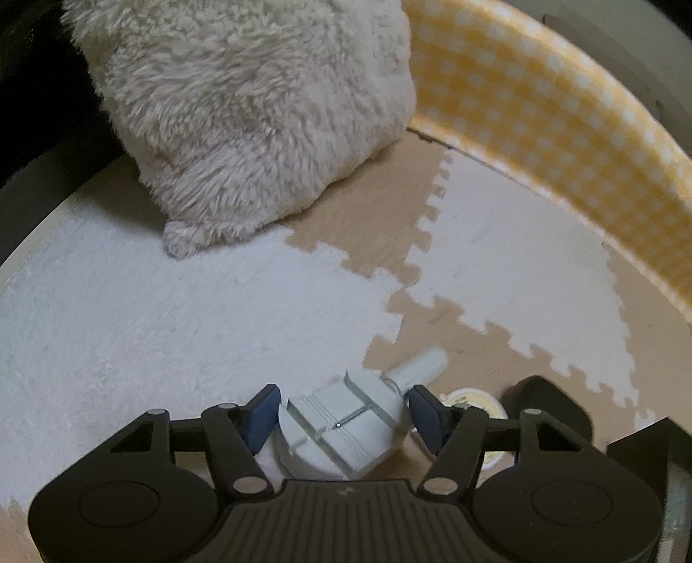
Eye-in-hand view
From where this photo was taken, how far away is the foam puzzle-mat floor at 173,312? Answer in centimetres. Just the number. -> 19.0
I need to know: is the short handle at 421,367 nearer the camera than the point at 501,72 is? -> Yes
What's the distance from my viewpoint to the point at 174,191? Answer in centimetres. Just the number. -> 17.8
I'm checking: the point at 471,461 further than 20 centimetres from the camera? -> No
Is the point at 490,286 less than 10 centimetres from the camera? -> No
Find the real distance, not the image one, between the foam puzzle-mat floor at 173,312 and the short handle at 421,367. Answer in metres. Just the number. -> 0.159
